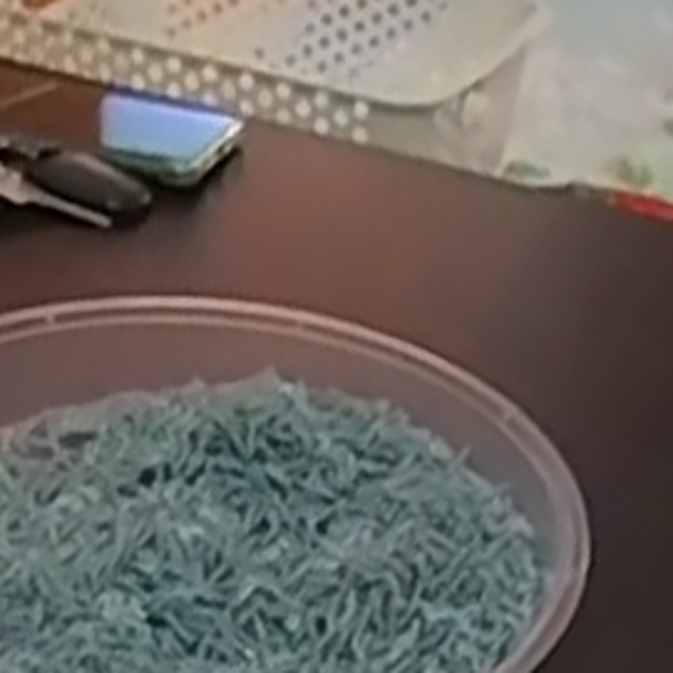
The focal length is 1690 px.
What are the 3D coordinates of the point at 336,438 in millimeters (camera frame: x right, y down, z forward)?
(0, 35, 572)

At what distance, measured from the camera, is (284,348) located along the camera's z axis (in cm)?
61.0

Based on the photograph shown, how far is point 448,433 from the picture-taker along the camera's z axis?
572 mm

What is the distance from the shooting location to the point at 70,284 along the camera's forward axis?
0.752m

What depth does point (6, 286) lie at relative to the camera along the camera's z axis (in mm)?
756

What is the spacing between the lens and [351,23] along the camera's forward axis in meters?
1.147

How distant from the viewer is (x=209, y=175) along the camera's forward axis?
80.4 centimetres

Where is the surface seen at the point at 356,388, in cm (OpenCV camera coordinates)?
(0.7, 1.8, 59.4)

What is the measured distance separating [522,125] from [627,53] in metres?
0.201

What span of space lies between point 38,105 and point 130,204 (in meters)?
0.171

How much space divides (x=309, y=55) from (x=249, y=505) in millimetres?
652

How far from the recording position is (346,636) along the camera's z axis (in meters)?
0.488

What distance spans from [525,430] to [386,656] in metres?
0.106

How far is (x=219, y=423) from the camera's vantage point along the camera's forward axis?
57.7 centimetres

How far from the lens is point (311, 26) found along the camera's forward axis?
1.155 metres

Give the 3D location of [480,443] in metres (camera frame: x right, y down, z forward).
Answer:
(0.048, 0.035, 0.560)
